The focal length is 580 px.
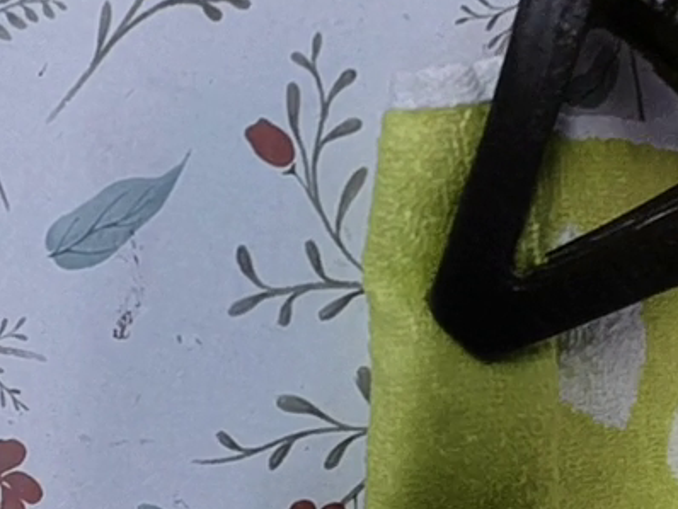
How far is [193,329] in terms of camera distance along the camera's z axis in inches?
4.09

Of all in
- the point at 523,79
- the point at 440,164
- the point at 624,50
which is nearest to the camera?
the point at 523,79

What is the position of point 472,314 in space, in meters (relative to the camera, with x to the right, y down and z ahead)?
(0.022, 0.010, 0.092)

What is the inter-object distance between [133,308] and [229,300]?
1.8cm

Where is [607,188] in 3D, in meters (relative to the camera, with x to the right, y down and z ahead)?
(0.056, -0.014, 0.112)

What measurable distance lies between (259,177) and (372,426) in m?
0.051

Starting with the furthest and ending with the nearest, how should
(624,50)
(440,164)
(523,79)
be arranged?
(624,50) > (440,164) > (523,79)

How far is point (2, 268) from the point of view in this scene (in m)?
0.098

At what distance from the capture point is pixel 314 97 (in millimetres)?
111

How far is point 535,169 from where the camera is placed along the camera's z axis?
7.8 centimetres

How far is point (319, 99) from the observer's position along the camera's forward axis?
0.111 meters

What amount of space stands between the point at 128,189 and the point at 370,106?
1.95 inches

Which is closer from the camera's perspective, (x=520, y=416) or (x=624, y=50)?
(x=520, y=416)

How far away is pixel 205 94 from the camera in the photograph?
10.7 centimetres

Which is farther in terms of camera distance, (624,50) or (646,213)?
(624,50)

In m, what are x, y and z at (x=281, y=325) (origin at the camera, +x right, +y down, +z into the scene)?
(-0.011, 0.013, 0.107)

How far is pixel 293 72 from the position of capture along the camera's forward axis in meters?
0.111

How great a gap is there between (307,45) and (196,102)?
25 millimetres

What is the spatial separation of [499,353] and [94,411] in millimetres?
76

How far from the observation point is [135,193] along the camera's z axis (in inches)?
4.09

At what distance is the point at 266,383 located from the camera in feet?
0.346

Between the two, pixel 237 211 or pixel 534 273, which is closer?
pixel 534 273

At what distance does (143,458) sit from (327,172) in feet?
0.212
